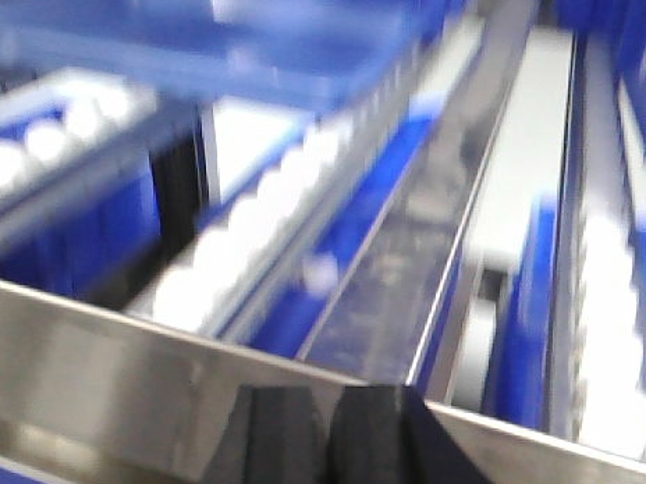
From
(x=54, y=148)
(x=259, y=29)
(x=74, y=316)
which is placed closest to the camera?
(x=74, y=316)

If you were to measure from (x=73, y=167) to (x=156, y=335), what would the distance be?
0.211 m

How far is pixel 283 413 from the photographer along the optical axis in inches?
4.08

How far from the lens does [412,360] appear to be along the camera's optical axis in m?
0.253

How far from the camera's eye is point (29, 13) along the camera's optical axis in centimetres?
57.3

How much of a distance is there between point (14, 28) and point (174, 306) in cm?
31.7

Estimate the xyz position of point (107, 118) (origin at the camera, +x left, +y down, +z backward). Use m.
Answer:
(0.141, -0.081, -0.450)

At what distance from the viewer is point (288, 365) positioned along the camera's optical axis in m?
0.228

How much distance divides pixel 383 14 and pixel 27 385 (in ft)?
1.516

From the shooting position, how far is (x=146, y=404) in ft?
0.824

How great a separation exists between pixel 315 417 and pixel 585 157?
16.46 inches

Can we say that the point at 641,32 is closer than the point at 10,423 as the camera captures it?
No

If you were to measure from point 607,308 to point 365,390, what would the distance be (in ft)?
0.798

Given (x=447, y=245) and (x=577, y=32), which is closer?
(x=447, y=245)

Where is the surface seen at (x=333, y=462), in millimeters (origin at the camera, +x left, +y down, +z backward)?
(-1, 30, -94)

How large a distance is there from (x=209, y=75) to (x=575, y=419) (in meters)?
0.315

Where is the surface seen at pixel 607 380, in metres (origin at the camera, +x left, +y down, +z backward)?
(-0.113, 0.055, -0.273)

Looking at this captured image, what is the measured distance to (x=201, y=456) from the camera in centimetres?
25.7

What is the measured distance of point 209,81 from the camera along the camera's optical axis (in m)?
0.458

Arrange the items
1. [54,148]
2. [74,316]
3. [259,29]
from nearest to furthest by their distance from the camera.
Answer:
[74,316] < [54,148] < [259,29]

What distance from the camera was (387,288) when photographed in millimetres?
273

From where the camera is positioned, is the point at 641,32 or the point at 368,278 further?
the point at 641,32

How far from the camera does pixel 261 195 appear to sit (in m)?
0.390
